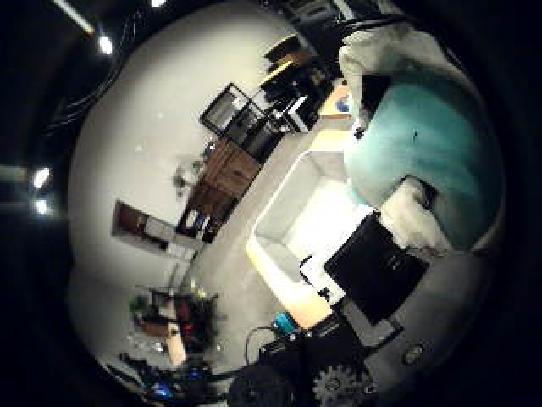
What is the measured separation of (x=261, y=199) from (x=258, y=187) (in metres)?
0.33

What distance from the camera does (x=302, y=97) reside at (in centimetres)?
183.6

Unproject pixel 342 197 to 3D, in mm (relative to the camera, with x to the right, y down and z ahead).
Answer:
(252, -10, 406)

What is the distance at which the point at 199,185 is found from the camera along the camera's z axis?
6.879 ft

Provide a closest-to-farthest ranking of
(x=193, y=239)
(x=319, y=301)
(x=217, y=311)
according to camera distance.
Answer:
(x=319, y=301)
(x=217, y=311)
(x=193, y=239)

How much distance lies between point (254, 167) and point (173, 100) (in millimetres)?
1975

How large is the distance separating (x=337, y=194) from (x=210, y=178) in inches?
82.55

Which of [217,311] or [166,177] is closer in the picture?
[217,311]

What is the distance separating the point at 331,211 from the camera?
0.42 metres

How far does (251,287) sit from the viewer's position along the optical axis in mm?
1431

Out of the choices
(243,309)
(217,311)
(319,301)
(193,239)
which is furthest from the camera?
(193,239)

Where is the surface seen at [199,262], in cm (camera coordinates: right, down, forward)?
(-172.2, 150.3, 272.5)

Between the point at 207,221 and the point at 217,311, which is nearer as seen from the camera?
the point at 217,311

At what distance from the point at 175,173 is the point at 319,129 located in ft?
8.54

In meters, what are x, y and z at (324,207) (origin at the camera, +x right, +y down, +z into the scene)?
(0.197, 0.026, 0.442)

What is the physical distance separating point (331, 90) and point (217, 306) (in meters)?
4.67

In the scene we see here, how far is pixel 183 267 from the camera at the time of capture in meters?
2.83

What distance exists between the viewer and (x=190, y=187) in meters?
2.21

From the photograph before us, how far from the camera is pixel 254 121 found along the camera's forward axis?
7.867 feet

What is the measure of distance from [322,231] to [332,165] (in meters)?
0.22

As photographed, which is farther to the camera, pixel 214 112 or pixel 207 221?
pixel 207 221

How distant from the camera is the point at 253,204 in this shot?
217.9 centimetres

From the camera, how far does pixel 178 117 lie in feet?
5.49
